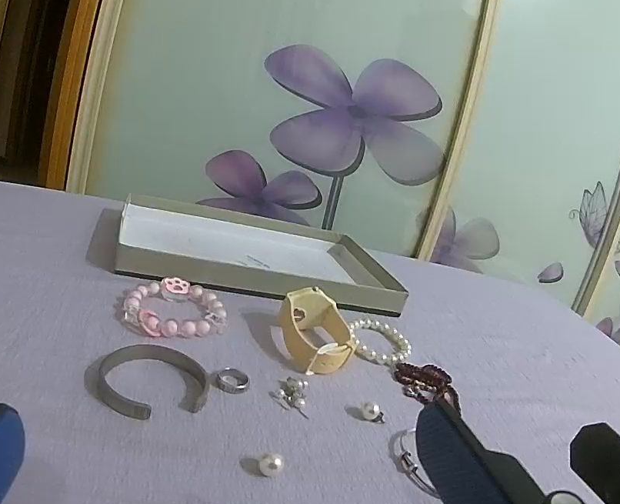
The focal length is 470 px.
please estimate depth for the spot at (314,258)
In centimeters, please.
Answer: 59.0 centimeters.
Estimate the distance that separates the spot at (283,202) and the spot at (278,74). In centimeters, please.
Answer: Estimated: 27.6 centimeters.
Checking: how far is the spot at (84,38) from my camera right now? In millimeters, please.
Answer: Estimated at 754 millimeters.
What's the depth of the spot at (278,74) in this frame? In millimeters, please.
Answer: Roughly 919 millimeters from the viewpoint.
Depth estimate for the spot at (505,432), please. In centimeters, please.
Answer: Roughly 33.1 centimeters from the viewpoint.
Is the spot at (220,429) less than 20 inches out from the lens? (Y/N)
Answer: Y
